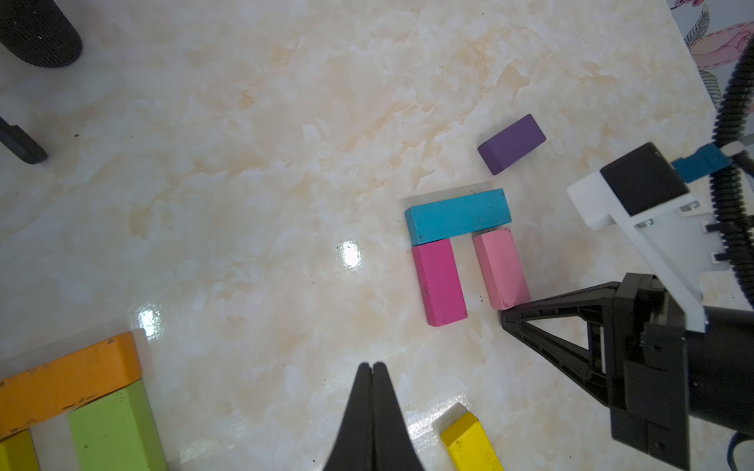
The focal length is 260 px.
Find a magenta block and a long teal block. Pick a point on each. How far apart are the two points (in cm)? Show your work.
Magenta block: pixel (433, 257), depth ≈ 20.8 cm
Long teal block: pixel (449, 218), depth ≈ 21.7 cm
Offset across the image ≈ 3.3 cm
Depth offset = 21.7 - 20.8 = 0.9 cm
Straight-line distance = sqrt(offset across the image^2 + depth offset^2) = sqrt(3.3^2 + 0.9^2) = 3.4 cm
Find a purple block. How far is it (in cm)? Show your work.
Pixel: (522, 136)
Edge pixels: (485, 162), (538, 126)
Size in the image = sqrt((538 - 485)^2 + (162 - 126)^2) = 64 px
Actual size ≈ 6.3 cm
Distance from the camera = focal length * actual size / size in the image = 260 * 6.3 / 64 = 25.6 cm
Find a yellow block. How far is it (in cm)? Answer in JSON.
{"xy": [464, 439], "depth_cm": 19.0}
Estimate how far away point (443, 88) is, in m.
0.25
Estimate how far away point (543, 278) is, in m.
0.24
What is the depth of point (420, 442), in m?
0.20
